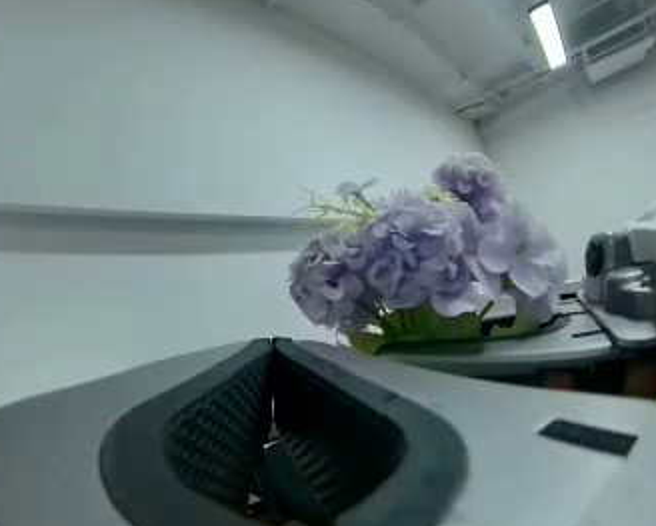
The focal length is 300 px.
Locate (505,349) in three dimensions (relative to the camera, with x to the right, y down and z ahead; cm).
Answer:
(6.9, 3.5, 11.6)

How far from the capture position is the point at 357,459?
0.08 m

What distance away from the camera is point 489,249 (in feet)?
0.43

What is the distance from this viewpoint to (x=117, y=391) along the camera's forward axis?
6.9cm

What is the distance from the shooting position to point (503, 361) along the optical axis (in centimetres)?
11.2

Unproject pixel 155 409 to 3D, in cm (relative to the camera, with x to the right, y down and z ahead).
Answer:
(-4.0, 3.8, 6.5)

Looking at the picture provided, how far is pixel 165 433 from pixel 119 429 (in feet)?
0.03

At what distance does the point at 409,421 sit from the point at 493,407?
0.02 meters

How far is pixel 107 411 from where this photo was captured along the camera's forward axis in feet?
0.20

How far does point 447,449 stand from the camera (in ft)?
0.20

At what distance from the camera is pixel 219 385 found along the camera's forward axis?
0.264ft

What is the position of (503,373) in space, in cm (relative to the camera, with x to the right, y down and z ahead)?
(6.7, 4.3, 11.2)

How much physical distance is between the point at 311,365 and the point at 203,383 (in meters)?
0.03

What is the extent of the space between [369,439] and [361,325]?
0.07 m

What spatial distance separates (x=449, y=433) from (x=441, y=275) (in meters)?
0.06

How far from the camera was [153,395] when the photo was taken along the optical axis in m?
0.07

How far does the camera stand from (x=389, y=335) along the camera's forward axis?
0.15 meters
